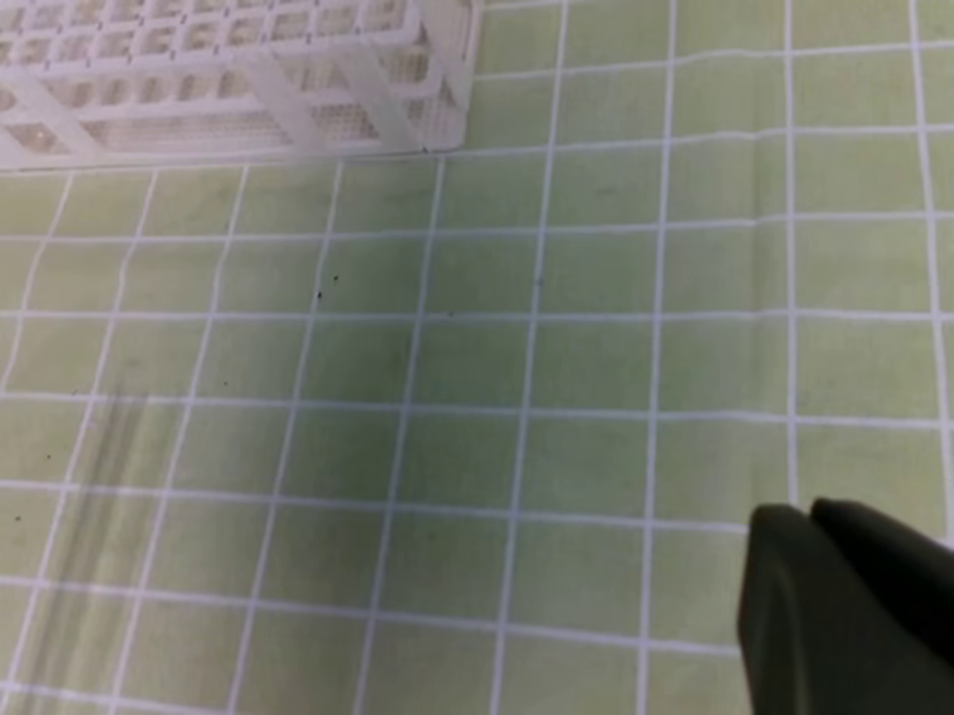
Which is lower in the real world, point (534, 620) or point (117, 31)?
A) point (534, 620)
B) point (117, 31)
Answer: A) point (534, 620)
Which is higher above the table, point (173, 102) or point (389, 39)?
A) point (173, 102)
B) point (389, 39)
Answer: B) point (389, 39)
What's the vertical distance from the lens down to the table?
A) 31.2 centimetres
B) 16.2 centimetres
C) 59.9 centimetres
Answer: A) 31.2 centimetres
